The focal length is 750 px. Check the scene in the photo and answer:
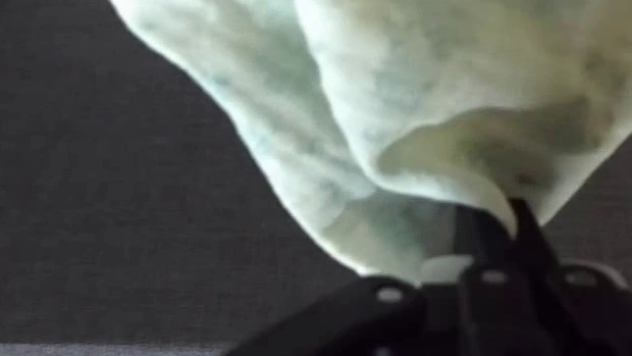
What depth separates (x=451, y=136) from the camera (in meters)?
0.160

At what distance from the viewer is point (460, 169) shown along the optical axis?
157 millimetres

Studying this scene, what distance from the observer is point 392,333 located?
11.5 centimetres

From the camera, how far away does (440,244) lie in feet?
0.549

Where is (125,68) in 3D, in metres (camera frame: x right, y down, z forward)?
(-0.142, -0.082, 0.569)

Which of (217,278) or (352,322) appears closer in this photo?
(352,322)

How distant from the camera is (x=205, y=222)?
1.622 feet

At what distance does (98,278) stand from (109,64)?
0.175 metres

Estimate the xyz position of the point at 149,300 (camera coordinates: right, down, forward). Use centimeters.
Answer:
(-10.2, 7.5, 47.1)

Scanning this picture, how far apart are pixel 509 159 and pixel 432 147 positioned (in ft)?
0.057

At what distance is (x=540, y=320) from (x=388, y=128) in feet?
0.181

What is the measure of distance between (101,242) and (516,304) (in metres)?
0.414

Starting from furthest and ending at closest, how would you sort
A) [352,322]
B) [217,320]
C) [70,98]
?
[70,98]
[217,320]
[352,322]

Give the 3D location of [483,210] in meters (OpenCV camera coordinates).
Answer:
(0.035, 0.007, 0.154)

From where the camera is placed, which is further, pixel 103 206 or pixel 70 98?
pixel 70 98

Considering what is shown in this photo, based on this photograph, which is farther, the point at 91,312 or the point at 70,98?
the point at 70,98

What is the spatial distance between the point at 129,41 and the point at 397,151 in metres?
0.462

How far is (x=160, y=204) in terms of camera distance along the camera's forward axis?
1.657 feet

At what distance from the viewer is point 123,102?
1.810 ft

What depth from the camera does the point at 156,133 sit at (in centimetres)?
53.5

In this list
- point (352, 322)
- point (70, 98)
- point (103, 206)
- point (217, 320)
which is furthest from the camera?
point (70, 98)

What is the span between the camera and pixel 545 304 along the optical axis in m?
0.123

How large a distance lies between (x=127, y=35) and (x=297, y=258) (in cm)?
23.6
